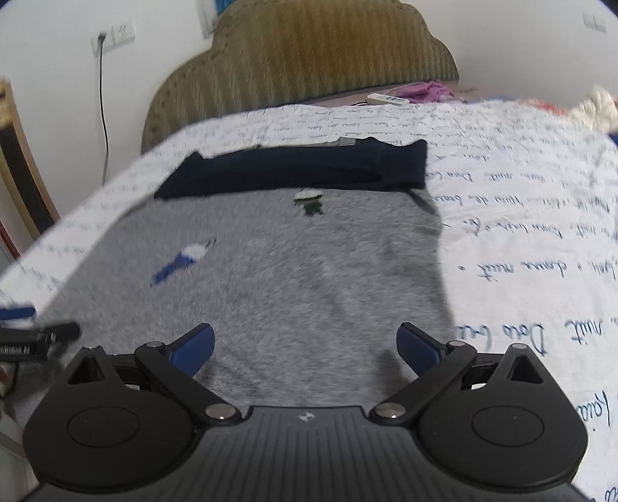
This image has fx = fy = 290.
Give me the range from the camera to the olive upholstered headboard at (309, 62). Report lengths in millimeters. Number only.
1119

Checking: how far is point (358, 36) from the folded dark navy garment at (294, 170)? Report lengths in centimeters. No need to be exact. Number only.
133

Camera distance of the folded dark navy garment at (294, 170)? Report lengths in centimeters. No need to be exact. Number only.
38

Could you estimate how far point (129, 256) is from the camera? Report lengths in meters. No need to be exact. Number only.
0.30

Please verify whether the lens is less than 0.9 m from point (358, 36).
No.

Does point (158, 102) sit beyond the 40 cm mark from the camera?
Yes.

